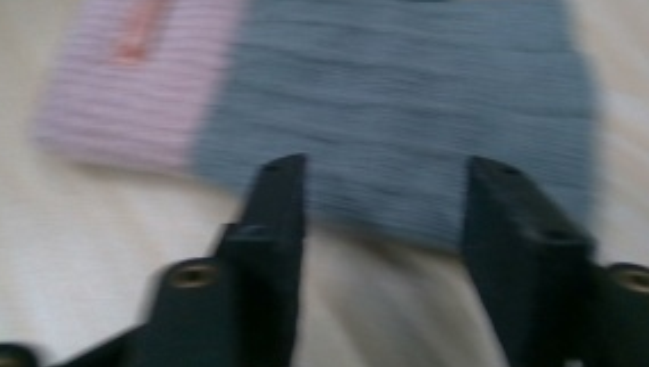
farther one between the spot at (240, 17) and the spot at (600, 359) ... spot at (240, 17)
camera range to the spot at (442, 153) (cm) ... 11.9
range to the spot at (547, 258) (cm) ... 6.7
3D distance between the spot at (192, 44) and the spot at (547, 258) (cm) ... 12.5
